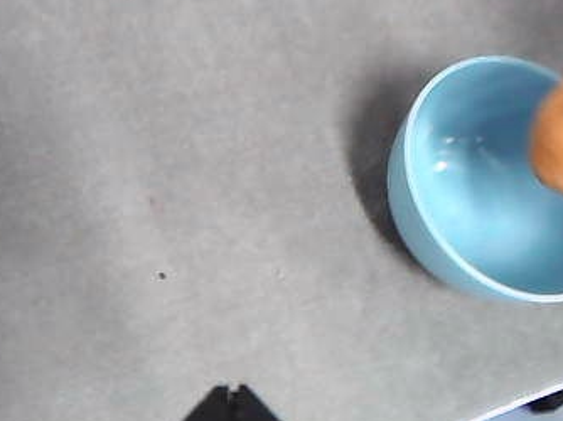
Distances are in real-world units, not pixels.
**Can you estimate how far pixel (132, 339) is from pixel (208, 339)?**
About 3.4cm

**What is the distance between the camera and pixel (208, 339)?**
About 33.9cm

**Please compare pixel (437, 152) and pixel (132, 339) and say which is nearer to the camera.**
Pixel (132, 339)

**Find the depth of pixel (535, 226).**
About 40.7cm

